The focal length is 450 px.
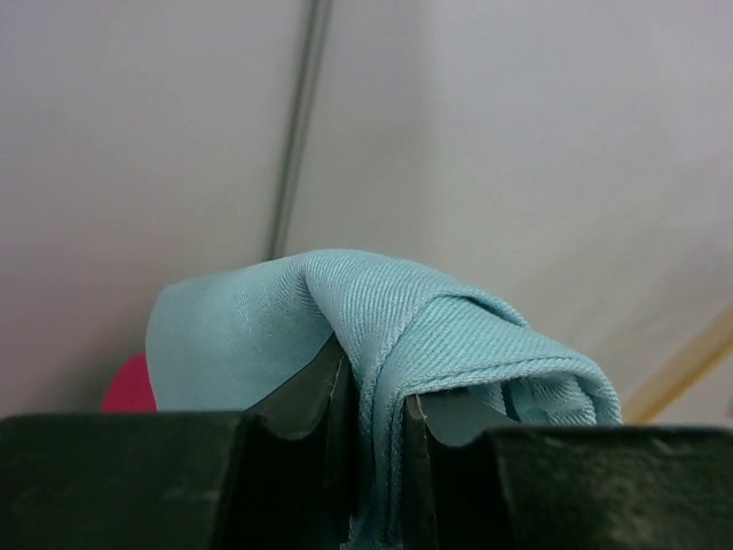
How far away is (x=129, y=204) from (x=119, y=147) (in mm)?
62

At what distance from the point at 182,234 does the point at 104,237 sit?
0.134 metres

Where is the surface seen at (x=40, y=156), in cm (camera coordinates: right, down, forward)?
(-23.7, -8.5, 31.5)

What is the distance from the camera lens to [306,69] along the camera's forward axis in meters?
0.659

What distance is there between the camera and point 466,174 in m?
0.701

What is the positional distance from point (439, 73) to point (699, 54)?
0.319m

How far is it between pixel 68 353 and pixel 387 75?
53.3 cm

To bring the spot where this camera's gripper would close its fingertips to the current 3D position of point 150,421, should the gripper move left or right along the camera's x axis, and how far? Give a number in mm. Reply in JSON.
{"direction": "left", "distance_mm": 18}

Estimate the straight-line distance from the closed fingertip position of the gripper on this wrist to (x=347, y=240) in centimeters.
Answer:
69.0

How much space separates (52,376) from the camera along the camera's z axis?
16.30 inches

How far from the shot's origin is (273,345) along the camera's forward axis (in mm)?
151

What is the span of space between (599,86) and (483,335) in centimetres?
62.1

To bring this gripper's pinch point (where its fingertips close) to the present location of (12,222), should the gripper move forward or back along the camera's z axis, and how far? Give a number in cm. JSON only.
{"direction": "forward", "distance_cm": 16.4}

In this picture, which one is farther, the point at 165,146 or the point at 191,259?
the point at 191,259

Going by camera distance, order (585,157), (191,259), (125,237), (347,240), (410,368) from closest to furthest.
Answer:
(410,368)
(125,237)
(191,259)
(585,157)
(347,240)

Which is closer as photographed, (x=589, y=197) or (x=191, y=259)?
(x=191, y=259)

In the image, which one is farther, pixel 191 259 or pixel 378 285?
pixel 191 259

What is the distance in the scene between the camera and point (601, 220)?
2.249ft

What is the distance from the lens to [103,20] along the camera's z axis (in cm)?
32.2

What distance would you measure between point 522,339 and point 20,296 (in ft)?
1.290

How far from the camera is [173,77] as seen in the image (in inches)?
16.35

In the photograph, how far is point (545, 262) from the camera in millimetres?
751

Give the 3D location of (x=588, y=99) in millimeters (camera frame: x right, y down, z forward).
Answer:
(291, -238, 599)

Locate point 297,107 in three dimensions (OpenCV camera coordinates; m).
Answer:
(-0.117, -0.263, 0.696)

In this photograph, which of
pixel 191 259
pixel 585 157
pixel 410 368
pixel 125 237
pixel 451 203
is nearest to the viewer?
pixel 410 368

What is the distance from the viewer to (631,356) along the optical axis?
811 mm

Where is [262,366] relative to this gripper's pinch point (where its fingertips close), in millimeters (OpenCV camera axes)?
(-39, 12, 6)
